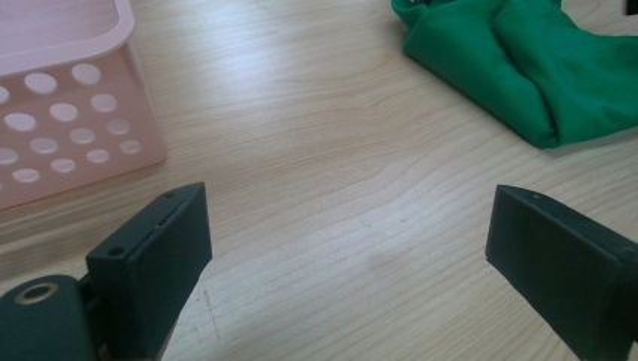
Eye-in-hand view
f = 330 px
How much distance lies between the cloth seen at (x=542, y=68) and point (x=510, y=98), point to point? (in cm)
3.4 cm

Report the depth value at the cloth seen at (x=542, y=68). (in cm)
22.6 cm

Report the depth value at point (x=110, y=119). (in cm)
14.8 cm

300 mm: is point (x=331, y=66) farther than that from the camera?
no

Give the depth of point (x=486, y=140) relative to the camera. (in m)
0.221 m

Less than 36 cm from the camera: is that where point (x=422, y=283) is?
yes

